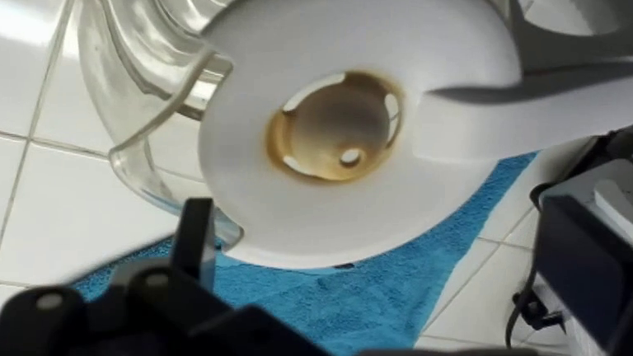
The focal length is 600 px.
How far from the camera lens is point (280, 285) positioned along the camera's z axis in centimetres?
42.1

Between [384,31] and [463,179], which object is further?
[463,179]

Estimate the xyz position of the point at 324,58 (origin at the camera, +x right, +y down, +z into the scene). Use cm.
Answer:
(0.2, -3.0, 15.1)

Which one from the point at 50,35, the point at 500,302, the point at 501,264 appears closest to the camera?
the point at 50,35

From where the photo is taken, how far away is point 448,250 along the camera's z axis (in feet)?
1.382

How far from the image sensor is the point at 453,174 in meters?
0.187

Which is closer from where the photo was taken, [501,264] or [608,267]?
[608,267]

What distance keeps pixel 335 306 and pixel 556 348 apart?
0.784 ft

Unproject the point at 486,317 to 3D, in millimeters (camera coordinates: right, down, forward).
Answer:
(139, 115, 522)

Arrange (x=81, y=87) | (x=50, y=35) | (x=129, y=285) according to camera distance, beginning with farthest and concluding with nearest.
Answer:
(x=81, y=87)
(x=50, y=35)
(x=129, y=285)

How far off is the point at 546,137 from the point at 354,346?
0.346 m

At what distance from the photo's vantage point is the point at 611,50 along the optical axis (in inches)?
7.34

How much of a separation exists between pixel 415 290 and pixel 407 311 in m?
0.023

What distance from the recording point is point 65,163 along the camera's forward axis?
318mm

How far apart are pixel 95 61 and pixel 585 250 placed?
22.9cm

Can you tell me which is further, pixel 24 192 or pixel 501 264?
pixel 501 264

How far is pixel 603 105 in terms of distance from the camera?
182 millimetres

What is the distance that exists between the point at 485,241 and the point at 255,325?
0.381m

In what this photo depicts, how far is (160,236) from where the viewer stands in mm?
372

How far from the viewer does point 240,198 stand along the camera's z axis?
176 mm

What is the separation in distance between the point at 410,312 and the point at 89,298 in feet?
0.755

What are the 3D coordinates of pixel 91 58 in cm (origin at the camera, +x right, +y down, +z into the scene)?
(-10.9, -5.7, 28.0)

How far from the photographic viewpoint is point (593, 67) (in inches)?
7.17
